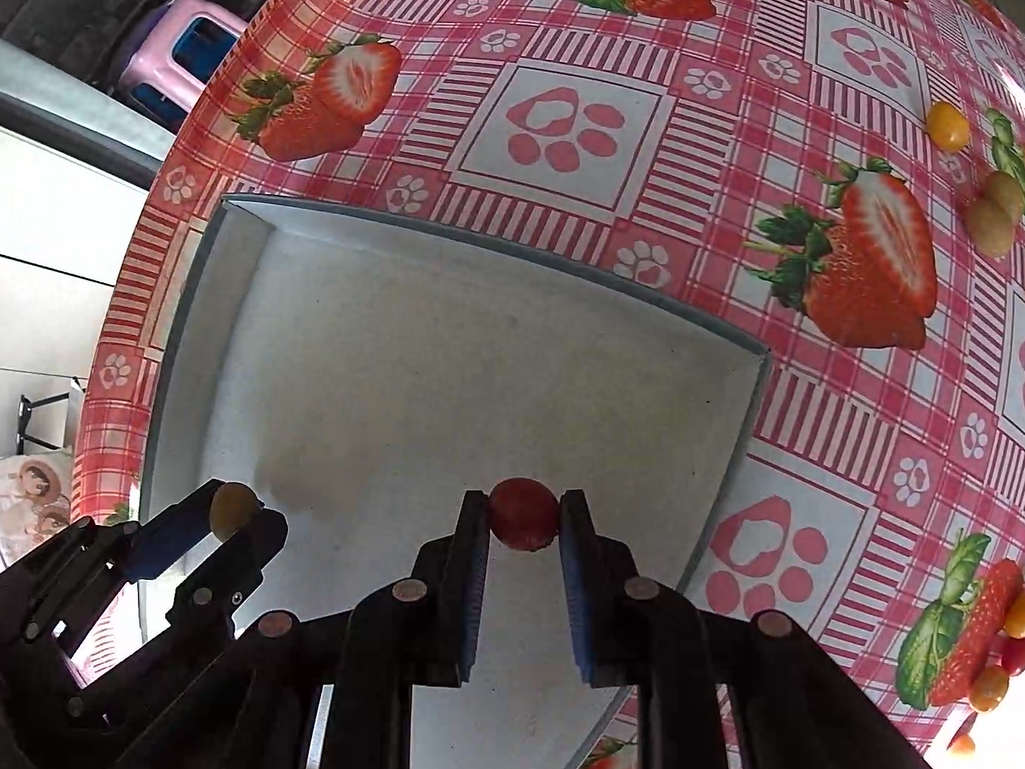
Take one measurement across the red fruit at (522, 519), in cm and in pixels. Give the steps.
Actual size ≈ 2.0 cm
Edge pixels: (520, 550), (526, 478)
Apparent size = √((526 - 520)² + (550 - 478)²) = 72 px
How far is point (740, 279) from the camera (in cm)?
13.2
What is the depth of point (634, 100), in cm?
14.4
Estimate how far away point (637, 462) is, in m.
0.13
